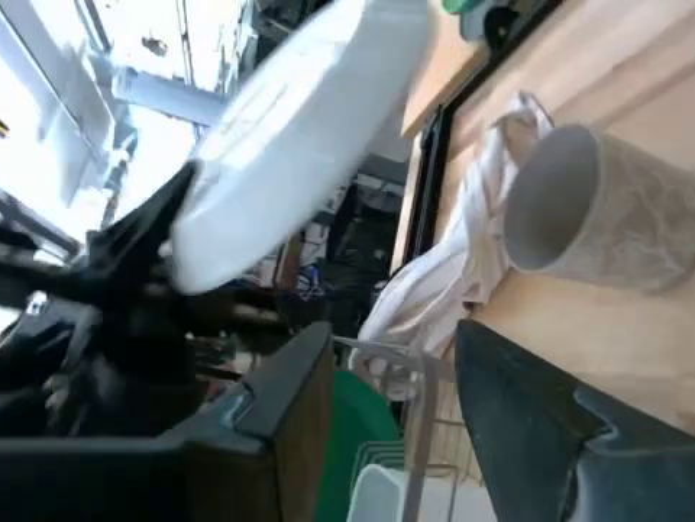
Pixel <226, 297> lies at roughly 0.29 metres from the camera.
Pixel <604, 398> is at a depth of 0.07 metres.
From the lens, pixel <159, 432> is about 0.23 metres away.
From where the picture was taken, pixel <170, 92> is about 2.07 metres away.
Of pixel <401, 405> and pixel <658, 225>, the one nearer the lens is pixel <658, 225>.
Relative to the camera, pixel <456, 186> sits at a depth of 0.71 metres.
